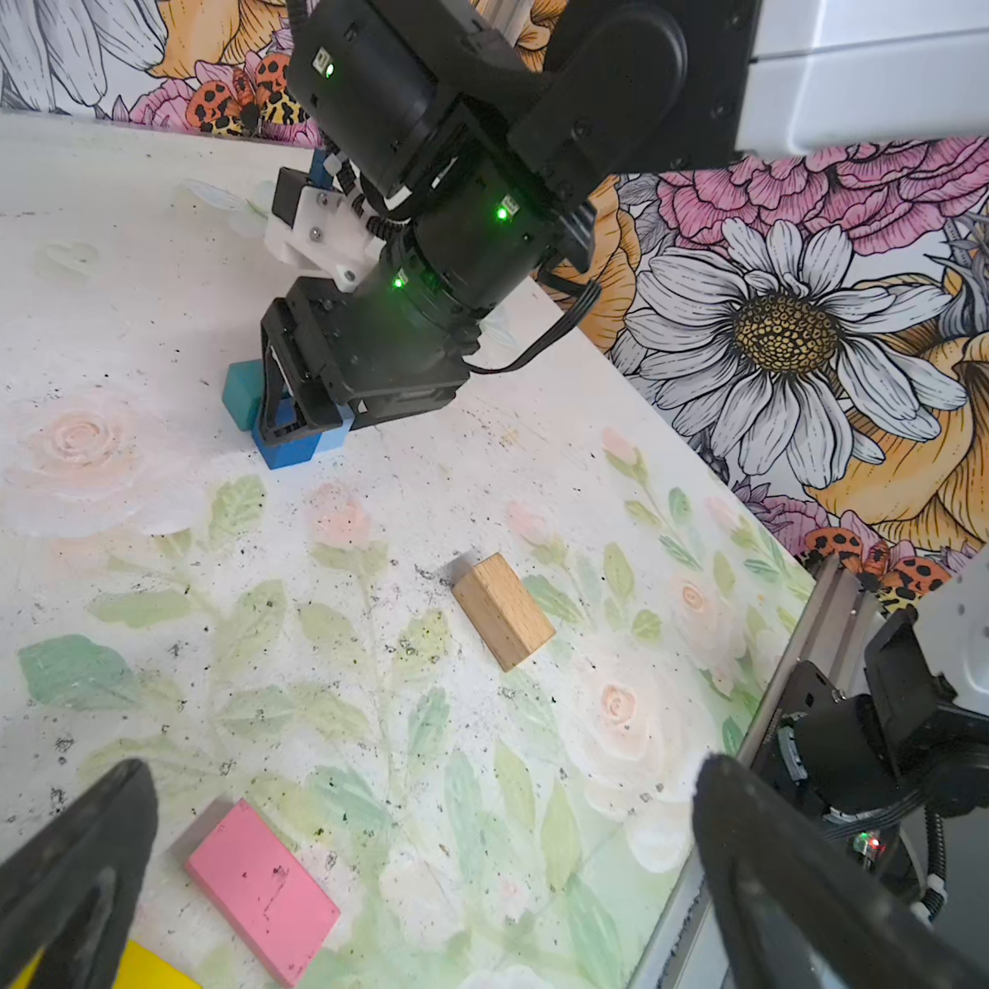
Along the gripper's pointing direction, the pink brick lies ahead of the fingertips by 7.3cm.
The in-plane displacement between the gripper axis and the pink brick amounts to 7.3cm to the left and 14.4cm down.
